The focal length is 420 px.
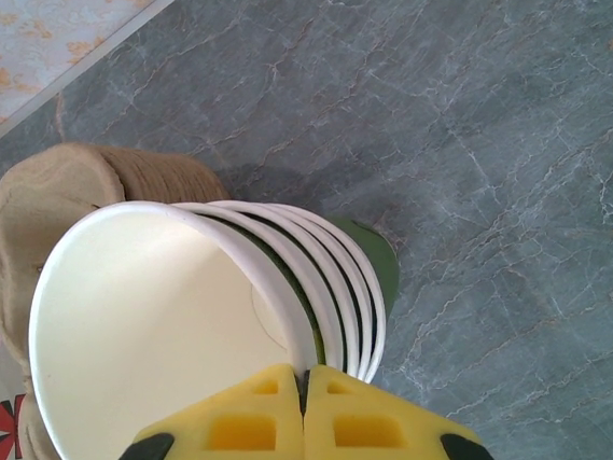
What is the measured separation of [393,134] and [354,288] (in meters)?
0.148

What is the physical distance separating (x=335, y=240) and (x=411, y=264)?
12.6 centimetres

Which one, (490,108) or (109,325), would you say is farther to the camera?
(490,108)

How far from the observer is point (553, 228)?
0.736 ft

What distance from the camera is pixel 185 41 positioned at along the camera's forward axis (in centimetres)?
30.3

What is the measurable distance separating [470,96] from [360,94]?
6.4 centimetres

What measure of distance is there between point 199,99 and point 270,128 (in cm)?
6.2

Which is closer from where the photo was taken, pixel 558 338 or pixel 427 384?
pixel 558 338

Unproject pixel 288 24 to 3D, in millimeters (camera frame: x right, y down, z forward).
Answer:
(-12, -134, 272)

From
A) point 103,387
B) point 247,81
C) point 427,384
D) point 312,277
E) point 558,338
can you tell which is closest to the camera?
point 312,277

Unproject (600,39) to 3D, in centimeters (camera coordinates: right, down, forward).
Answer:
(14.8, -9.6, 21.0)

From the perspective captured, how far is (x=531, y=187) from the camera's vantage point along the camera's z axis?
8.93 inches

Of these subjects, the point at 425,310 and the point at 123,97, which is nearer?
the point at 425,310

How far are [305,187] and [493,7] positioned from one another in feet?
0.485

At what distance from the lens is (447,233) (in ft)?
0.804

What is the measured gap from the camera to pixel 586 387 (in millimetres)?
224

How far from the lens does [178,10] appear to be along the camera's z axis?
304 mm

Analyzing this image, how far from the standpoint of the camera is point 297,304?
97 mm

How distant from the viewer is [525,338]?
0.234 metres

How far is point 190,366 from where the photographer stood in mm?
154

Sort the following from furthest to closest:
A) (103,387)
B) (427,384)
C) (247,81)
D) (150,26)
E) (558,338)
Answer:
(150,26), (247,81), (427,384), (558,338), (103,387)

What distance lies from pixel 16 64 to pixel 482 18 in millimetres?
353

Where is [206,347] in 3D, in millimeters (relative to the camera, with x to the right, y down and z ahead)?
(-38, 44, 158)
